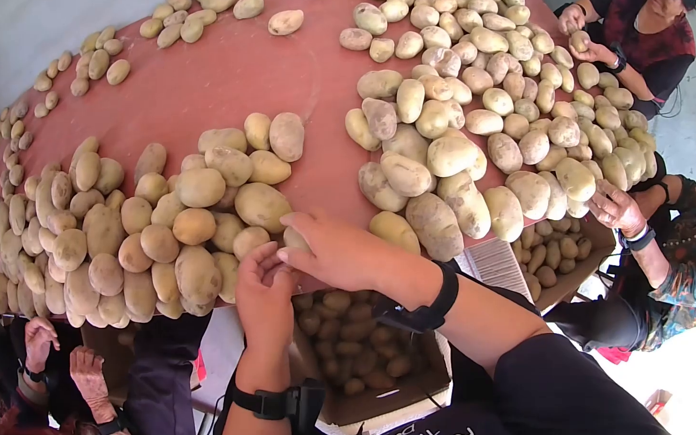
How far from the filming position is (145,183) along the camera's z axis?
36.3 centimetres

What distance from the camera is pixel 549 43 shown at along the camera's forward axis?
0.46 m

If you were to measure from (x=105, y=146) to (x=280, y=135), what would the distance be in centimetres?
41.3

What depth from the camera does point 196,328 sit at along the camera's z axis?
562 mm

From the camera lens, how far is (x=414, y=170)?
368mm

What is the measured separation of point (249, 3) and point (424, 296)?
2.114 ft

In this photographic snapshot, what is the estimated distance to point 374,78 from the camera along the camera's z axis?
1.395 ft

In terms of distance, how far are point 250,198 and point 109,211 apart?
0.23 meters

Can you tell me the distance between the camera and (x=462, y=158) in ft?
1.23

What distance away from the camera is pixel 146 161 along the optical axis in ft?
1.31

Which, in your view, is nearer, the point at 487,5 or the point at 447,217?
the point at 447,217

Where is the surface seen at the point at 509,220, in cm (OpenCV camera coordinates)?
(24.7, 0.9, 40.3)

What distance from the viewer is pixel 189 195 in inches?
13.32

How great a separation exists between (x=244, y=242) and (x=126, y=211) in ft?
0.64

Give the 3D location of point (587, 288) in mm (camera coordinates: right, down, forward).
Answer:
(872, 291, 796)

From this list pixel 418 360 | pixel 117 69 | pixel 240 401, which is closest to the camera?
pixel 240 401

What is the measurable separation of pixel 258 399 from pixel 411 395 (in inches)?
16.84

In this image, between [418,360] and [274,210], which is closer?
[274,210]

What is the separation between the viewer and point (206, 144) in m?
0.40

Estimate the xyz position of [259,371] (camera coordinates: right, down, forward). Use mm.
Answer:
(-95, 169, 277)

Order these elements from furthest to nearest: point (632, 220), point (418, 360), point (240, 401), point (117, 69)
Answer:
point (418, 360) → point (117, 69) → point (632, 220) → point (240, 401)

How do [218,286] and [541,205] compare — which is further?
[541,205]

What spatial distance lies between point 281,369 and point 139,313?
216mm
